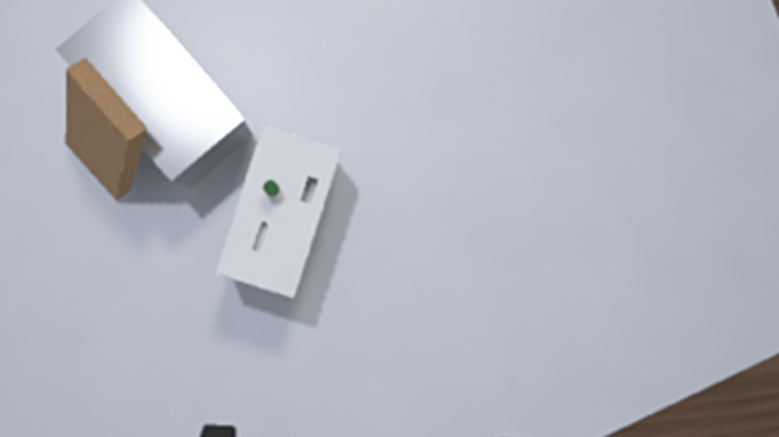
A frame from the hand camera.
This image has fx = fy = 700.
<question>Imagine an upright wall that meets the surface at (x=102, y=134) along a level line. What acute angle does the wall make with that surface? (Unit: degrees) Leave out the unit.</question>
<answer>25</answer>
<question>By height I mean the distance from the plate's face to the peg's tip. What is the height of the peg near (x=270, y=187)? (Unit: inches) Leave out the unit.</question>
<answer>0.5</answer>
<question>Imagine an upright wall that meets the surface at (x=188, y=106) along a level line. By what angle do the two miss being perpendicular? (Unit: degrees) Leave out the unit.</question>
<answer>0</answer>
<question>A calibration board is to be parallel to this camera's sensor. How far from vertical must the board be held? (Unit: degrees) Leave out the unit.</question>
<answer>84</answer>
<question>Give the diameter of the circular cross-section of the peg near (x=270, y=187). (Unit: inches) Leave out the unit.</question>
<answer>0.3</answer>
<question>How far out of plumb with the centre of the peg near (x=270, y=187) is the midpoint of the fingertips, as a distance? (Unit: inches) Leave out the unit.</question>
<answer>2.7</answer>
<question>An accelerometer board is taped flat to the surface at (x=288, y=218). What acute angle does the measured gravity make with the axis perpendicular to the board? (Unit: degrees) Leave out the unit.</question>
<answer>0</answer>
